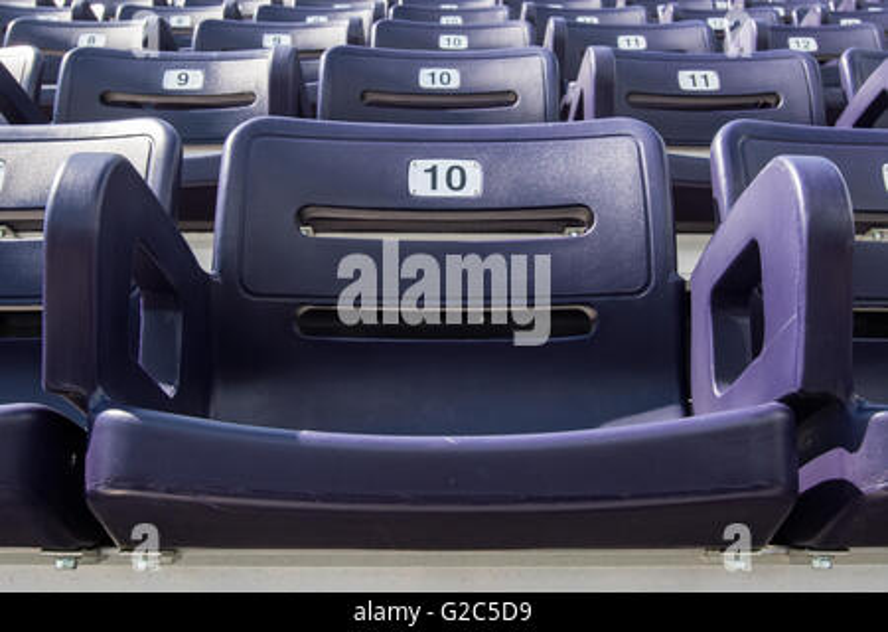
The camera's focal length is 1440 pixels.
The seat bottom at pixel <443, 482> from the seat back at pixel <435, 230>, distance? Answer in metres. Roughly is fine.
0.40 metres
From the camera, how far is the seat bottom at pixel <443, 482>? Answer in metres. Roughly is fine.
0.87 metres
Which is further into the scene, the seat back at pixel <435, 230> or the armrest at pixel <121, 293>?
the seat back
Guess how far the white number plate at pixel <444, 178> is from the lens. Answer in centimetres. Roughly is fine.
122 centimetres
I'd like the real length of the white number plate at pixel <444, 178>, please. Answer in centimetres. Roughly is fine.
6 centimetres
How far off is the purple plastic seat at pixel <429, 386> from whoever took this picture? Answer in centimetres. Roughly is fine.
118 centimetres
